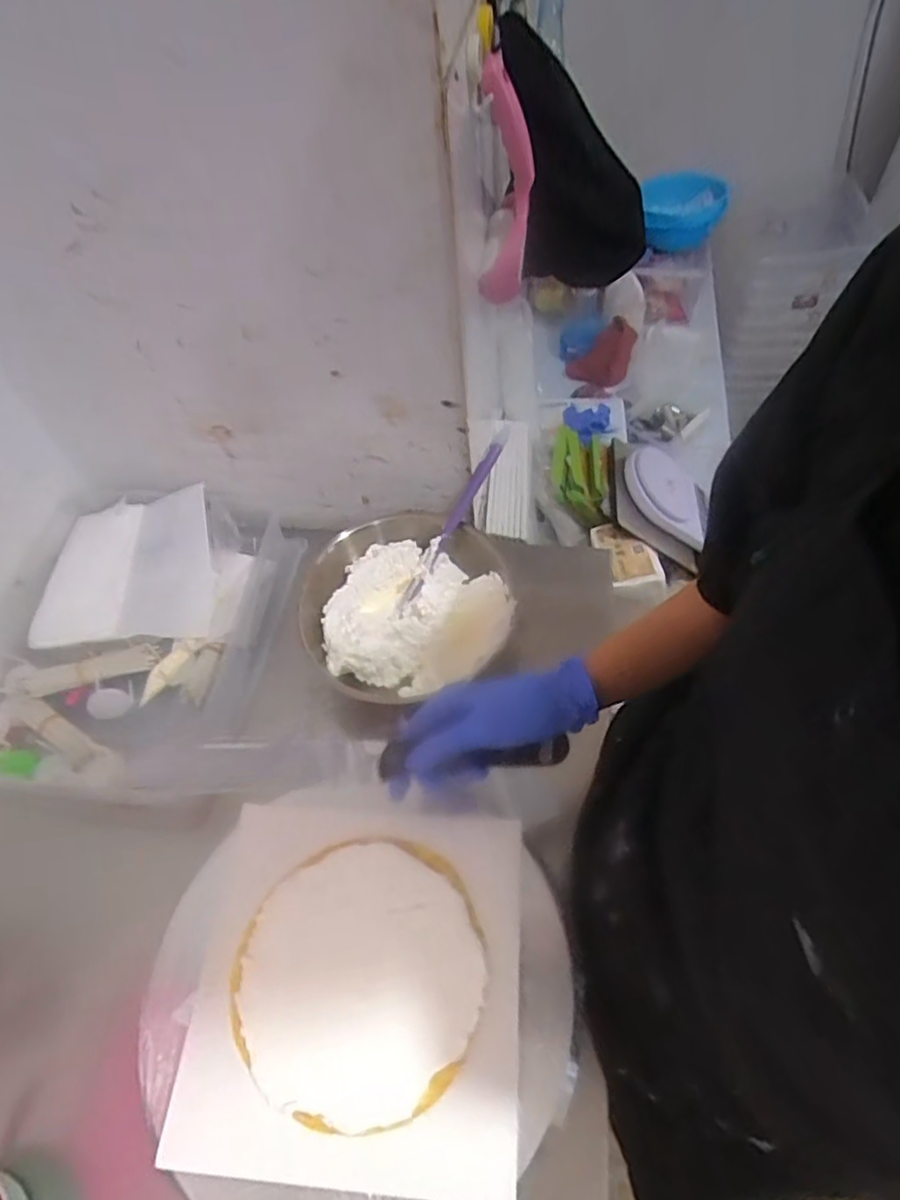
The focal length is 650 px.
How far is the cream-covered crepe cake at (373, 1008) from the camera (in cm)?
43.2
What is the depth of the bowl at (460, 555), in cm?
69.6
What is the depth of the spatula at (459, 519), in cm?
70.1
